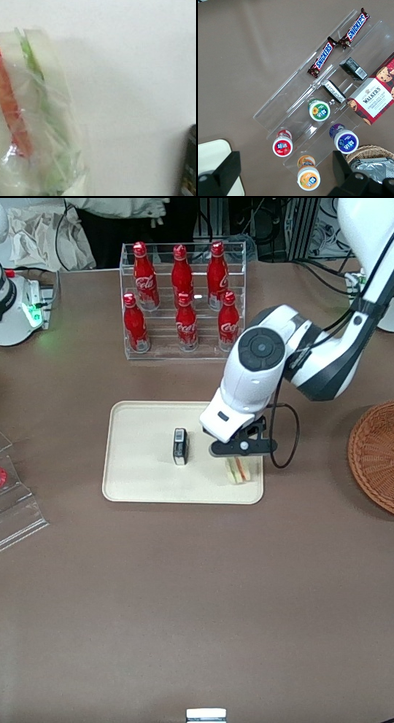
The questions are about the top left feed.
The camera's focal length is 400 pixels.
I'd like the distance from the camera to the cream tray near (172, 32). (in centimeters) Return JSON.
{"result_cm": 26.8}

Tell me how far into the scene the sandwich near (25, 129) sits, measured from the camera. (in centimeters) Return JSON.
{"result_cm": 18.3}

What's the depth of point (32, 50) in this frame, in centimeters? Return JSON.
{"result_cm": 22.2}

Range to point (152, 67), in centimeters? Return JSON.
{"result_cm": 27.2}

